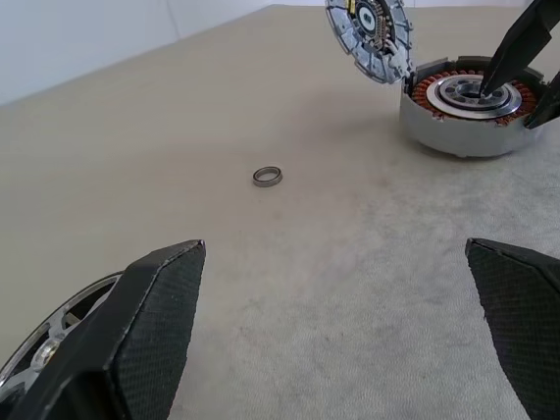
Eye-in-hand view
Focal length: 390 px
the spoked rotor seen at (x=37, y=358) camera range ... 13.1 cm
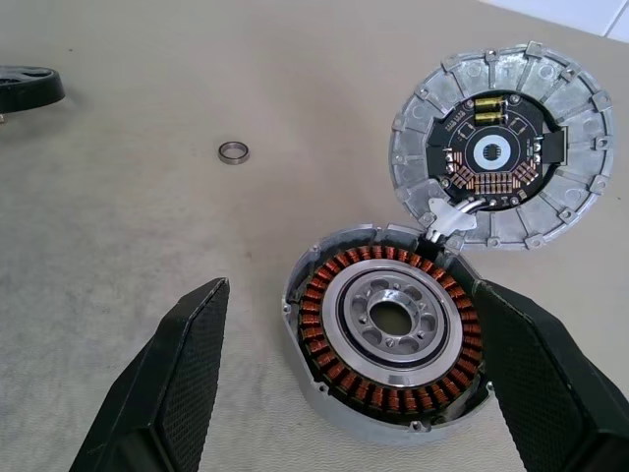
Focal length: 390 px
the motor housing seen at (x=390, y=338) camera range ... 14.4 cm
